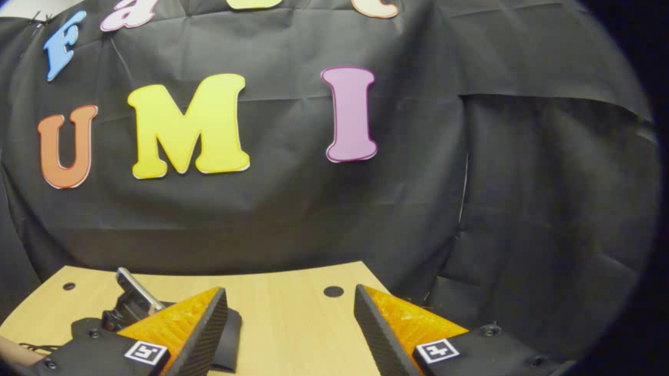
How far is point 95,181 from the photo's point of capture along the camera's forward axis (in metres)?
0.553

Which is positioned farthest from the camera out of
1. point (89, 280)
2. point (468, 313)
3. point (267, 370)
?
point (468, 313)

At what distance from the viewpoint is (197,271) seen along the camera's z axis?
705 millimetres

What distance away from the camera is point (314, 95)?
729mm

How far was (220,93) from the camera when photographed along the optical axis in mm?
661

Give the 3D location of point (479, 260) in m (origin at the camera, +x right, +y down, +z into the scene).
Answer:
(0.581, 0.312, 0.814)

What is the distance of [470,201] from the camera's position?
0.858 metres

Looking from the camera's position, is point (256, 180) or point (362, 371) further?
point (256, 180)

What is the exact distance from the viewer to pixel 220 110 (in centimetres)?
66.5

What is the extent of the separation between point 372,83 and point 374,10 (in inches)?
17.47

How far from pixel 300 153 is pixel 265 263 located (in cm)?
42.4

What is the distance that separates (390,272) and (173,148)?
898mm

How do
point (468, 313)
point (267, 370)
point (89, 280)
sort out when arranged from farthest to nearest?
1. point (468, 313)
2. point (89, 280)
3. point (267, 370)

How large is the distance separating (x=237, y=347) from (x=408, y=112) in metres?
0.932

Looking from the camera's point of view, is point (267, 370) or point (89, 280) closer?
point (267, 370)

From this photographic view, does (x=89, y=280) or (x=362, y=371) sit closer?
(x=362, y=371)

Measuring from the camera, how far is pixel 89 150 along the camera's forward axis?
1.777ft

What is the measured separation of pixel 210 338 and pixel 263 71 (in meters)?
0.814

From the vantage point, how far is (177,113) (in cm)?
62.9

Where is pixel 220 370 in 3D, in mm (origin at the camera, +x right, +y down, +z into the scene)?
(-215, 441, 341)

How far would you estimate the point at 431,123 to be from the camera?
834mm

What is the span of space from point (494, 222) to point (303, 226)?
70.3 centimetres

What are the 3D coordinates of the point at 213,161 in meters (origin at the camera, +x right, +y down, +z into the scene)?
(-0.361, -0.093, 0.672)
